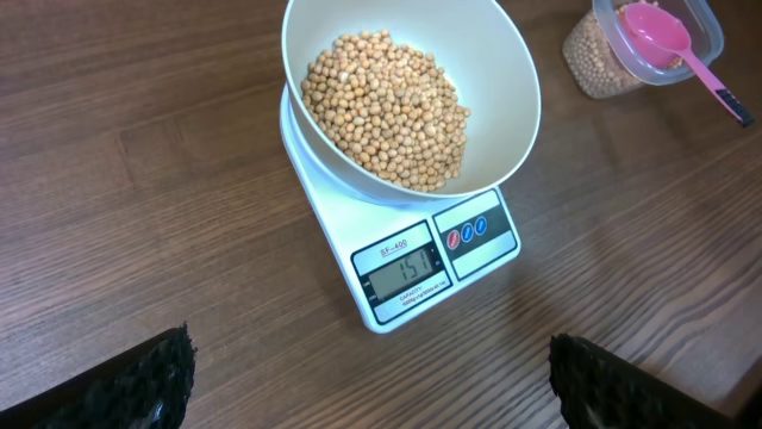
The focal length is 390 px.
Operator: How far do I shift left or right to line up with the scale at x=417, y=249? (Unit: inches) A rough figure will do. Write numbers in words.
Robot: right: one inch
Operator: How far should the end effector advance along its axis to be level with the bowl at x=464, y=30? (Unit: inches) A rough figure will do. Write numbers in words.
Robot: nine inches
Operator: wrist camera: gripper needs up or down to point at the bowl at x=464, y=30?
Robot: up
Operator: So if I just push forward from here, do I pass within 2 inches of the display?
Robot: no
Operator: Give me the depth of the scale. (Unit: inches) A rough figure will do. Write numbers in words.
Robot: eleven inches
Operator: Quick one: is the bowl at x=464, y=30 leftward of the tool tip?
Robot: no
